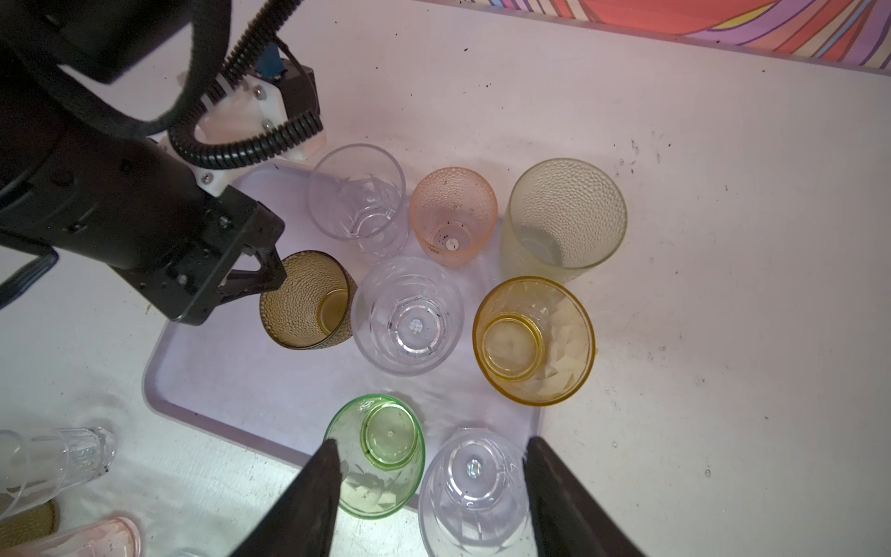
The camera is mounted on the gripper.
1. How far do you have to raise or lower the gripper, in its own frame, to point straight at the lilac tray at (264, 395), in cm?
Down 14.6 centimeters.
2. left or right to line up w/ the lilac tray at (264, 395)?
Left.
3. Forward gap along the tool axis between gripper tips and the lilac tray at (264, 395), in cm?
16.4 centimeters.
